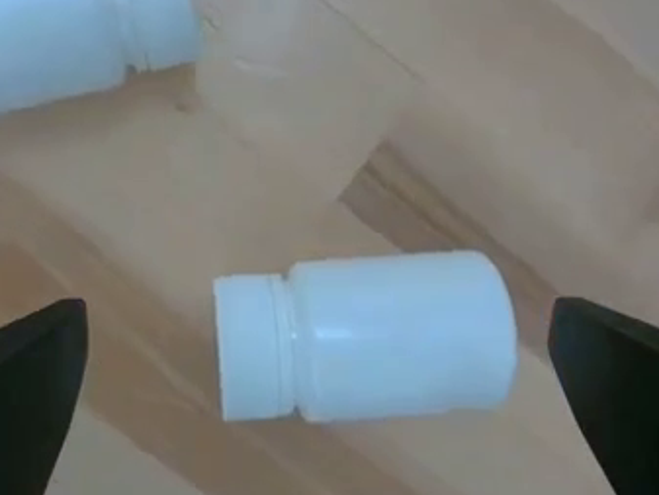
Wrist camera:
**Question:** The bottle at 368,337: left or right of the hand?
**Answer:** Right

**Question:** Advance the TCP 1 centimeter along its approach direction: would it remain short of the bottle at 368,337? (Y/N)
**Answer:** Y

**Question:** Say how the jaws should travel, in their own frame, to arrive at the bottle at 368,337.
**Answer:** Right: 1.4 cm, down: 2.2 cm, forward: 3.1 cm

